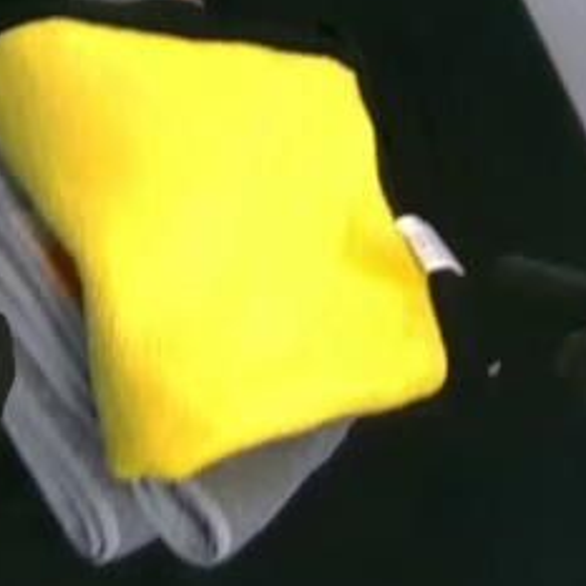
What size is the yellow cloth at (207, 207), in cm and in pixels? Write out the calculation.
True span ≈ 12.6 cm
Edge pixels: (148, 34), (286, 433)
Span in pixels = √((286 - 148)² + (433 - 34)²) = 422 px
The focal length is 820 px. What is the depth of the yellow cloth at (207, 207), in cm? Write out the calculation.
Distance = focal length × true span / span in pixels = 820 × 12.6 / 422 = 24.5 cm
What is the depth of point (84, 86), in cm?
22.7
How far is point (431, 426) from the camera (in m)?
0.42
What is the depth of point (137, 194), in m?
0.23
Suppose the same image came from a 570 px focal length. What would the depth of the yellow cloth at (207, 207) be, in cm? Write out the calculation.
Distance = focal length × true span / span in pixels = 570 × 12.6 / 422 = 17.0 cm
